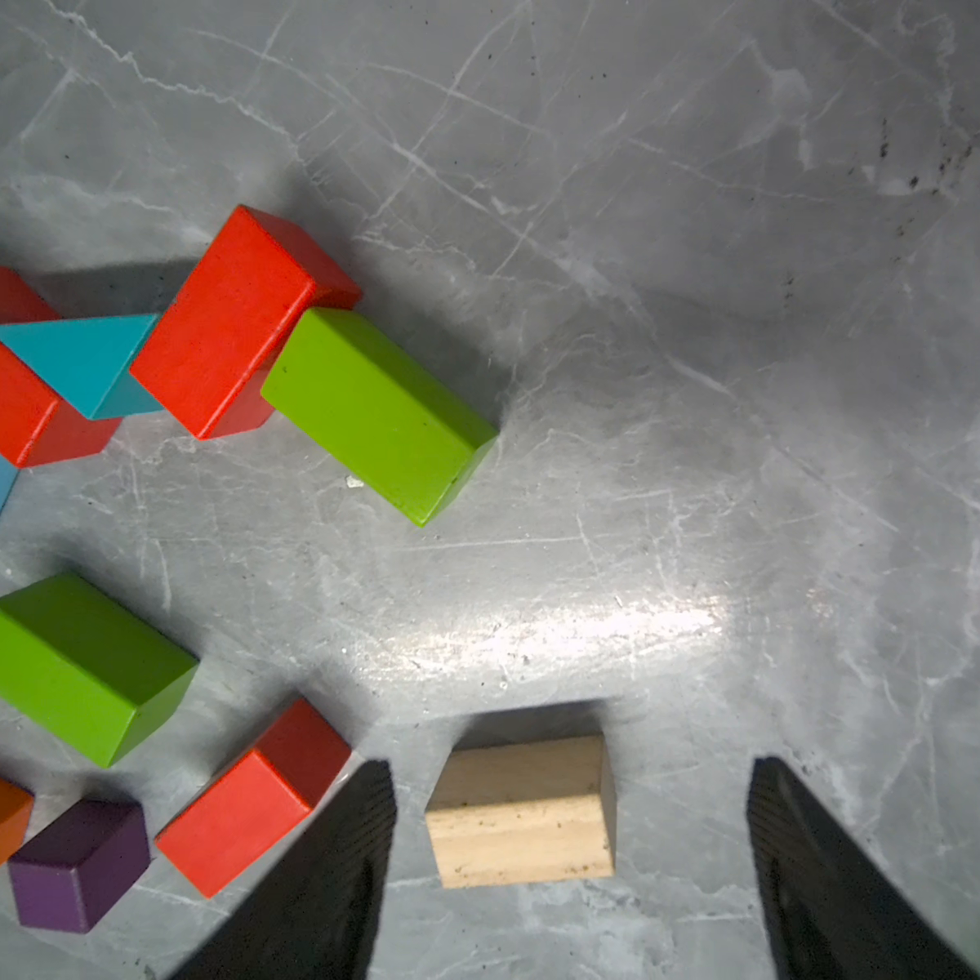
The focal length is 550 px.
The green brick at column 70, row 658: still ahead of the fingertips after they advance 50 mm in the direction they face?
Yes.
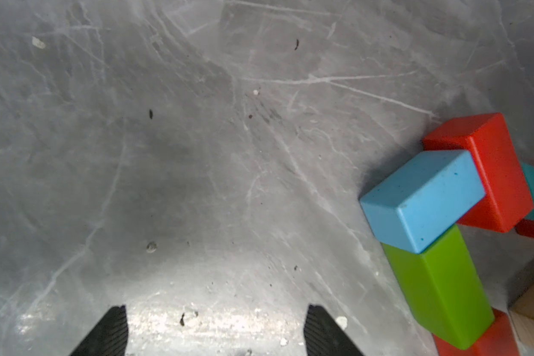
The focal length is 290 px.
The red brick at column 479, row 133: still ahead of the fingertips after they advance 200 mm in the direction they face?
No.
